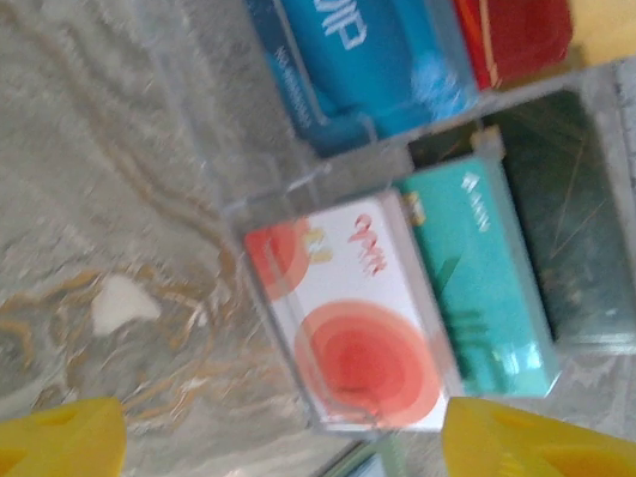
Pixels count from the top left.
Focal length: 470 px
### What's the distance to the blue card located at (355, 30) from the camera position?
14.0 cm from the camera.

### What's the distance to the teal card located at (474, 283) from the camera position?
15.3 cm from the camera.

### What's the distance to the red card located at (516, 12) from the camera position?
13.4 cm from the camera.

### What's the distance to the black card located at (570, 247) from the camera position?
14.9 cm from the camera.

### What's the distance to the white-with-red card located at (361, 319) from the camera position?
15.8 cm from the camera.

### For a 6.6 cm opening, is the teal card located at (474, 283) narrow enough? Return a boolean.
True

